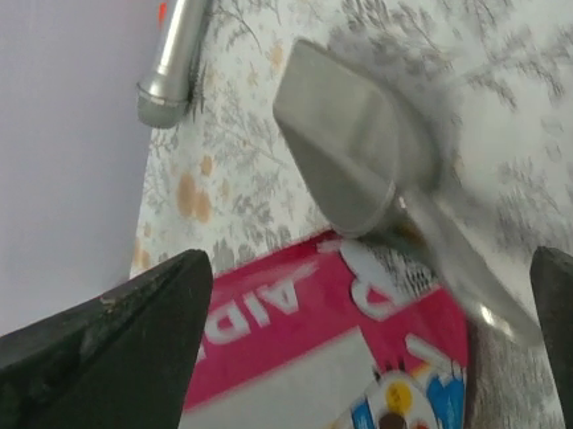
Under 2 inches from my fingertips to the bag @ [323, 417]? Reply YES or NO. NO
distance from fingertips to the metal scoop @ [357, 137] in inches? 6.8 inches
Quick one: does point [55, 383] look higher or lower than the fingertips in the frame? lower
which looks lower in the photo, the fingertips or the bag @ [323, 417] the bag @ [323, 417]
